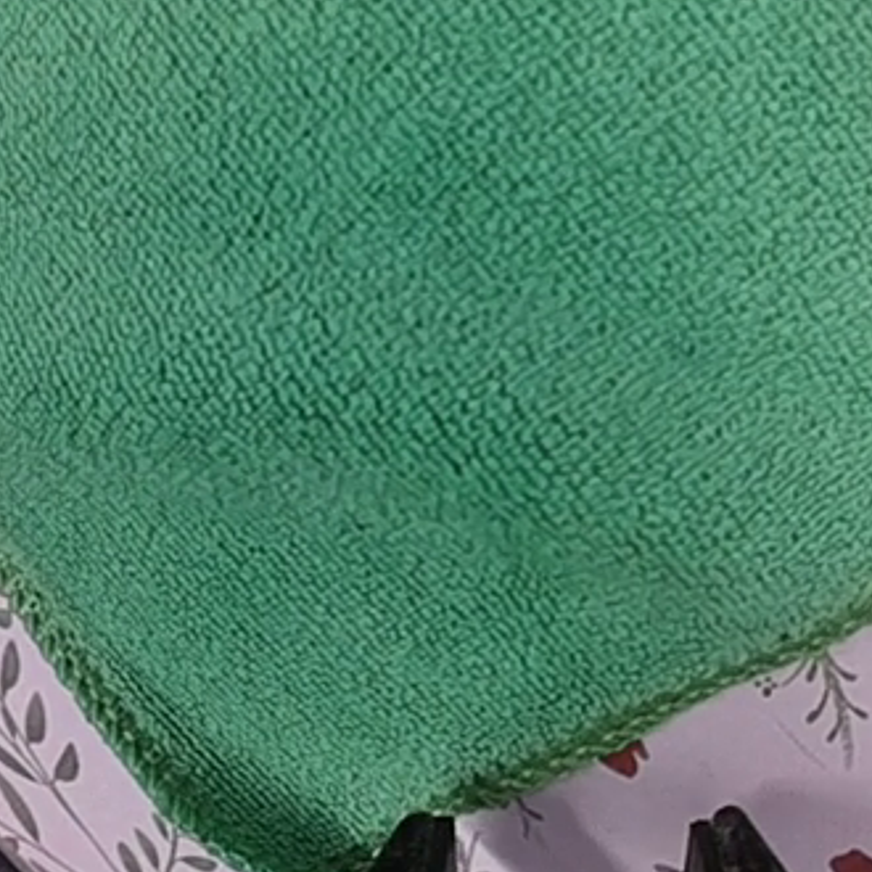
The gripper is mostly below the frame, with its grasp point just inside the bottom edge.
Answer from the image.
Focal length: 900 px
Q1. Work out whether, in its camera frame, the gripper shifts up or down to point straight at the green towel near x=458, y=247.
A: down
B: up
A1. B

Q2. Looking at the image, is the green towel situated on the gripper's left or right?
A: right
B: left
A2. B

Q3. Could you estimate how far the green towel is from the camera?
A: 8.0 cm
B: 5.0 cm
C: 3.1 cm
A3. A

